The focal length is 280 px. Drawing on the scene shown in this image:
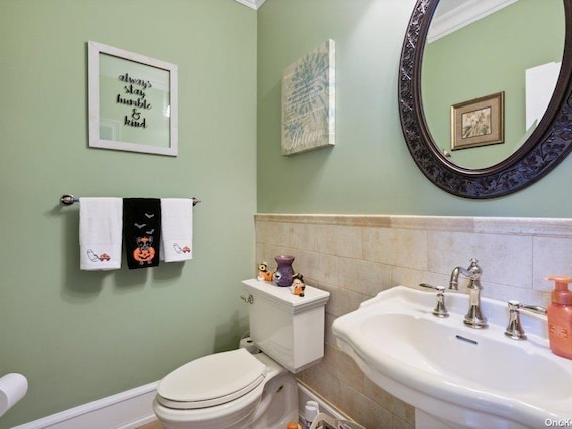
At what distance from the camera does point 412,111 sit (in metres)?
1.05

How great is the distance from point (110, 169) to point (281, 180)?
93 cm

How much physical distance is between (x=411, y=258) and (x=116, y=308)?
1475 mm

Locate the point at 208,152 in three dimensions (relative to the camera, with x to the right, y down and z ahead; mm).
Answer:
(-486, -392, 1758)

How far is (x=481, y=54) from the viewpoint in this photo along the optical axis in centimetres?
90

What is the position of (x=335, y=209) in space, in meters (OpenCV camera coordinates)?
(0.24, -0.02, 1.37)

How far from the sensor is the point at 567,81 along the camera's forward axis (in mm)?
721

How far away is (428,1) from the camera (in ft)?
3.30

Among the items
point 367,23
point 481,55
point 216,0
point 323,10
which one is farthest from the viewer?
point 216,0

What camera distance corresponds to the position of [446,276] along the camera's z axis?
95 centimetres

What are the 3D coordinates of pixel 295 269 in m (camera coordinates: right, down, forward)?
(0.05, 0.31, 1.58)

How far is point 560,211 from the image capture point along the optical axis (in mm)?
739

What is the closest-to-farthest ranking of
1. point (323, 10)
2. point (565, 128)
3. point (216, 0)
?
point (565, 128) < point (323, 10) < point (216, 0)

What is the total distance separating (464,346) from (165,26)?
81.2 inches

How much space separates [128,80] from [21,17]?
0.45 m

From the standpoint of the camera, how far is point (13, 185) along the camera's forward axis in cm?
126

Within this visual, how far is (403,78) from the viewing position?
108 cm

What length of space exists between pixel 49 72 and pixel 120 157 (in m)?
0.46

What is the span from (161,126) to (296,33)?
3.09 feet

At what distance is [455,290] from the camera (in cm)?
89

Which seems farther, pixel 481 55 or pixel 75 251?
pixel 75 251

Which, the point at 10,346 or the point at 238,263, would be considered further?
the point at 238,263
